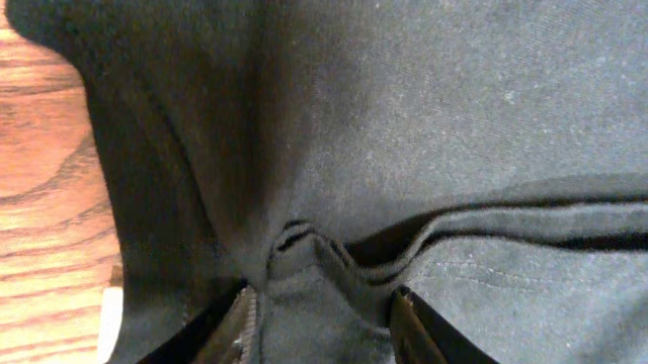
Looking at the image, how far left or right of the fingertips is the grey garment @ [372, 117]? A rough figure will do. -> 13 mm to the right.
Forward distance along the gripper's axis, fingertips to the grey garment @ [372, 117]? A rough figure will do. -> About 16 mm, forward only.
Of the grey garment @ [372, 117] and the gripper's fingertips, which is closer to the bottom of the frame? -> The gripper's fingertips are nearer the bottom of the frame than the grey garment @ [372, 117].
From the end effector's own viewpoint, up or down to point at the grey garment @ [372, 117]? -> Looks like up.
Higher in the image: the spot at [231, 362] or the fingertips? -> In the image, the fingertips appear higher than the spot at [231, 362].
